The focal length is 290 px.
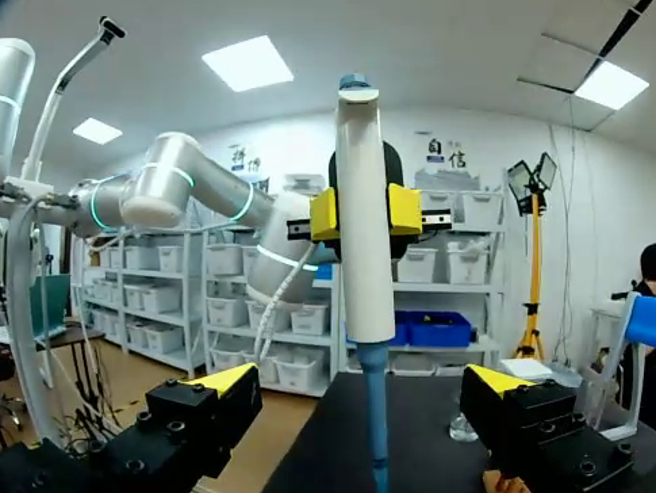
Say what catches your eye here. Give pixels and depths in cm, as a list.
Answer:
- pipette (364, 222): 13.1 cm

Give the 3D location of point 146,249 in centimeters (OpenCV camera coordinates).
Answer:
(-195.8, -0.2, 262.6)

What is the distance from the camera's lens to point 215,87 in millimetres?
2258

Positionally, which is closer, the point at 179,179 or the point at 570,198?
the point at 179,179

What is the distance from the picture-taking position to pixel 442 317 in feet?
6.88

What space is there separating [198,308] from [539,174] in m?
3.01

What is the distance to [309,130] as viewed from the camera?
2.72 m

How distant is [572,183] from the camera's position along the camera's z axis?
1982 mm

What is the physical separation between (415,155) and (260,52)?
161.1 cm

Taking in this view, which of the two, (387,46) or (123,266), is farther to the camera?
(123,266)

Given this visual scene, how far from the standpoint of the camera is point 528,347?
56.37 inches

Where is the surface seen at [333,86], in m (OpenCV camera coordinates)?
(0.010, -1.449, 2.294)

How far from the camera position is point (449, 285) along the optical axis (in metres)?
1.76

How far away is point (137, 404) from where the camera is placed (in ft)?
5.10

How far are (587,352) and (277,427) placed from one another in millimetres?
2873

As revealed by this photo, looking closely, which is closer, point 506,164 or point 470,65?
point 470,65

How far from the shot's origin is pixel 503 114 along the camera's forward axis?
7.323 ft

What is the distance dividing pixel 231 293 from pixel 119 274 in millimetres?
1466
